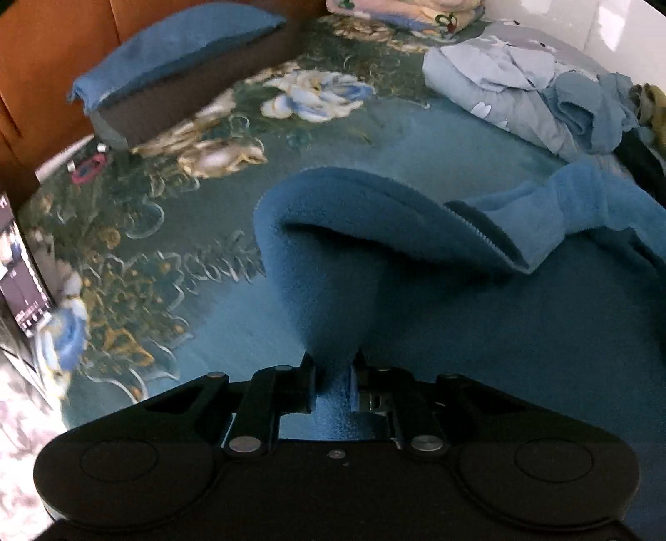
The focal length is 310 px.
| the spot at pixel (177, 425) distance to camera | 2.4 inches |
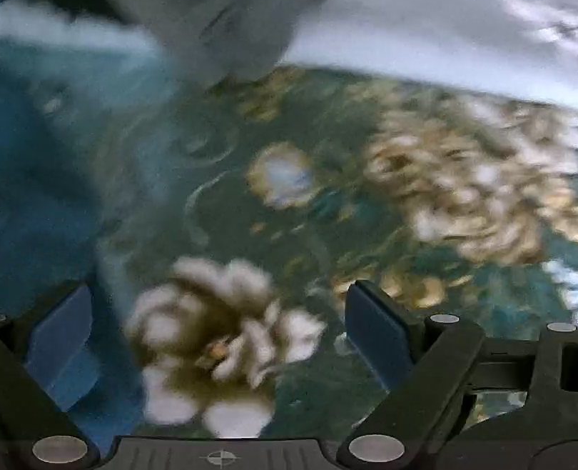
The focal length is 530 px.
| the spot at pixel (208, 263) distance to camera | 18.5 inches |
